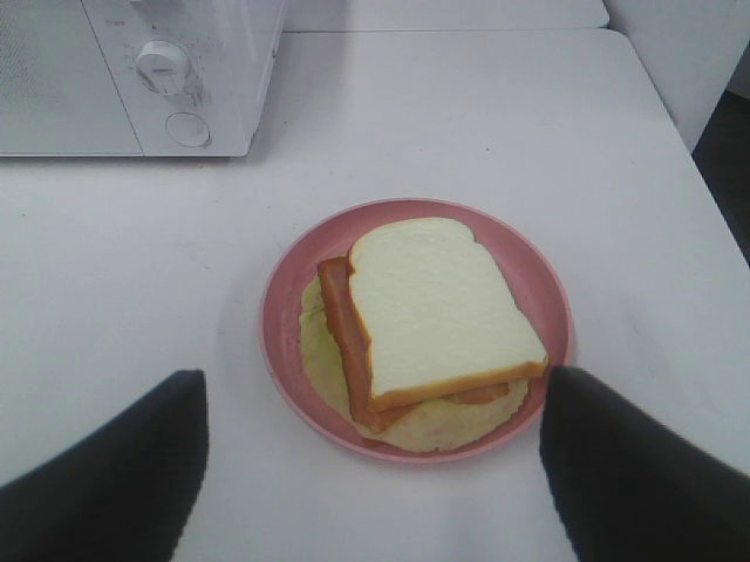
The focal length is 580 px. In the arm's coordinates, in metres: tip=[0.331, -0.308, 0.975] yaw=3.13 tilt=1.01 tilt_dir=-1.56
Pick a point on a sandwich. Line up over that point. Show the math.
Sandwich: at (440, 309)
Going straight down, the gripper lands: below the image
Gap right in the image ≈ 0.042 m
Gap up in the image ≈ 0.150 m
Image right, in the arm's axes = (cos(yaw), sin(yaw)) = (cos(3.13), sin(3.13)) = (-1.000, 0.012)
Image up, in the arm's axes = (-sin(yaw), cos(yaw)) = (-0.012, -1.000)
Move = gap right · image right + gap up · image up = 0.042 · (-1.000, 0.012) + 0.150 · (-0.012, -1.000) = (-0.044, -0.149) m
Goal = tip + move = (0.331, -0.308) + (-0.044, -0.149) = (0.287, -0.457) m
Length of the move = √((-0.044)² + (-0.149)²) = 0.155 m
Already lined up (within 0.02 m)? 0.155 ≥ 0.02, so no
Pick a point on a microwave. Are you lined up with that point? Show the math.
Microwave: at (177, 70)
Going straight down, the gripper lands: below the image
Gap right in the image ≈ -0.146 m
Gap up in the image ≈ 0.332 m
Image right, in the arm's axes = (cos(yaw), sin(yaw)) = (cos(3.13), sin(3.13)) = (-1.000, 0.012)
Image up, in the arm's axes = (-sin(yaw), cos(yaw)) = (-0.012, -1.000)
Move = gap right · image right + gap up · image up = -0.146 · (-1.000, 0.012) + 0.332 · (-0.012, -1.000) = (0.142, -0.334) m
Goal = tip + move = (0.331, -0.308) + (0.142, -0.334) = (0.473, -0.642) m
Length of the move = √(0.142² + (-0.334)²) = 0.363 m
Lined up (within 0.02 m)? 0.363 ≥ 0.02, so no
